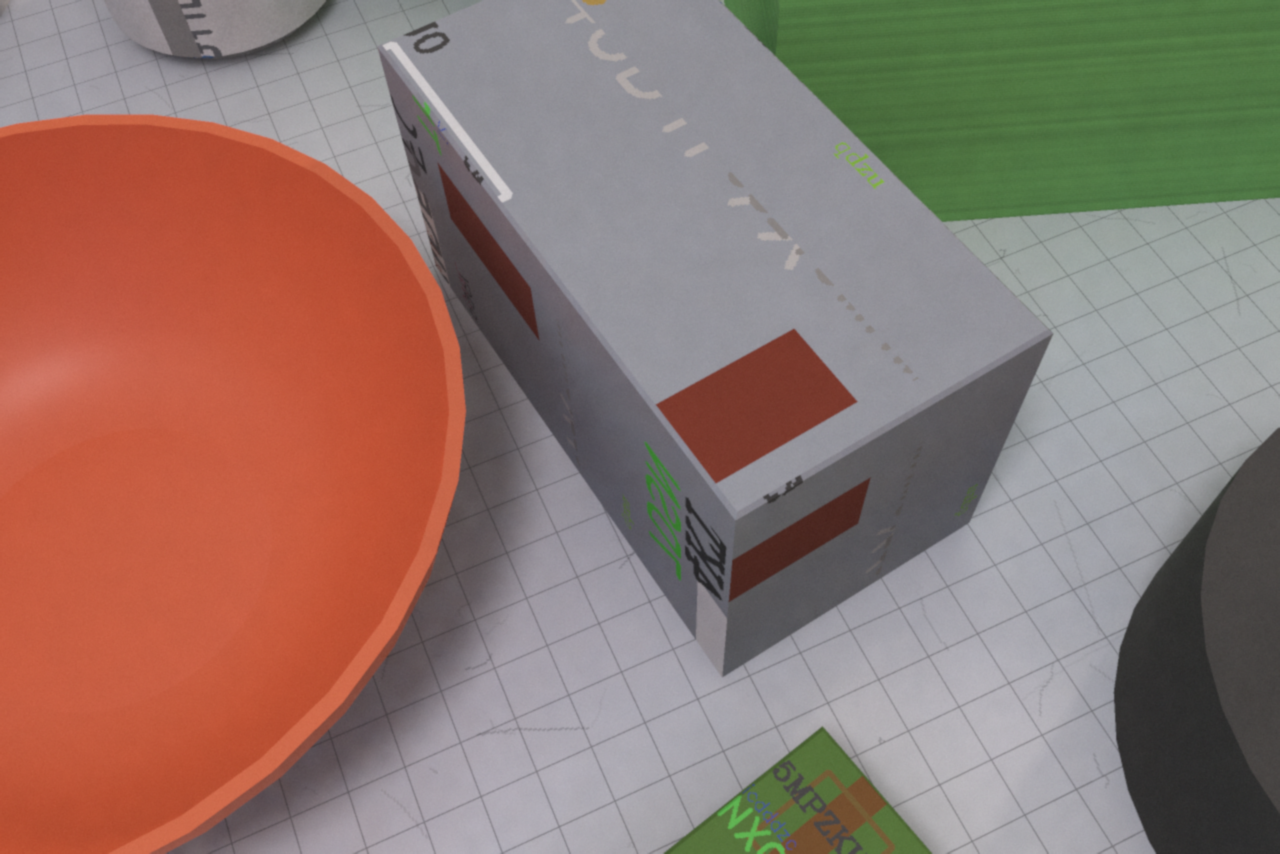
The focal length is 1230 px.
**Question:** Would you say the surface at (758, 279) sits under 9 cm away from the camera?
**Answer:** no

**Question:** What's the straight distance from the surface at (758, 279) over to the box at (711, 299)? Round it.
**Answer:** ~1 cm

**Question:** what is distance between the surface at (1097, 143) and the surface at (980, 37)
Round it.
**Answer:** ~5 cm

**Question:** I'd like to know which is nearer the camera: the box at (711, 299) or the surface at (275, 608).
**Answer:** the box at (711, 299)

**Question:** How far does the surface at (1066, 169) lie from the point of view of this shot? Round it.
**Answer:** ~30 cm

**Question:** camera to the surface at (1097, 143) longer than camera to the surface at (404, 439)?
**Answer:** yes

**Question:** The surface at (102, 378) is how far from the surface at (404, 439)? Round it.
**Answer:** ~8 cm

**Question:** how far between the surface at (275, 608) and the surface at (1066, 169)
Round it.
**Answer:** ~21 cm

